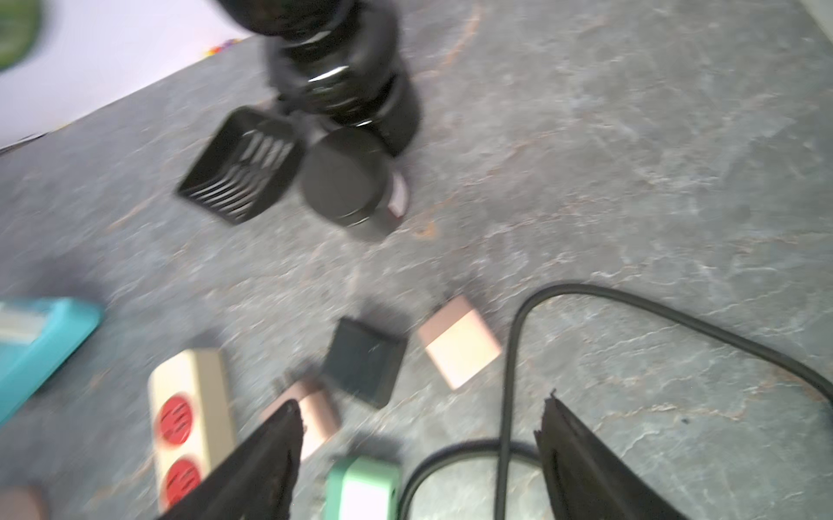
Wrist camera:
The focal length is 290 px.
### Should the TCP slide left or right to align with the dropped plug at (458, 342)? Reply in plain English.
To center on the dropped plug at (458, 342), the arm must translate right.

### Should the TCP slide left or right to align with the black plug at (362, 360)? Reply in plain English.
To center on the black plug at (362, 360), the arm must translate left.

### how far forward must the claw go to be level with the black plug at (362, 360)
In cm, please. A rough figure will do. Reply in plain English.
Along the gripper's pointing direction, the black plug at (362, 360) lies ahead of the fingertips by 10 cm.

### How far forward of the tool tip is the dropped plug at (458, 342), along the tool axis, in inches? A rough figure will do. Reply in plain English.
In the pointing direction, the distance still to close between the jaws and the dropped plug at (458, 342) is 4 in.

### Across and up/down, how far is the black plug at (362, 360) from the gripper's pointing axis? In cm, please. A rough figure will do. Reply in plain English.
The alignment correction needed for the black plug at (362, 360) in the end effector's frame is 4 cm left and 7 cm down.

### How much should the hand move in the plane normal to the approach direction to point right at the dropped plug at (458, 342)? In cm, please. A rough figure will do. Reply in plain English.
To line the gripper up with the dropped plug at (458, 342) in its own frame, it should move 3 cm right and 5 cm down.

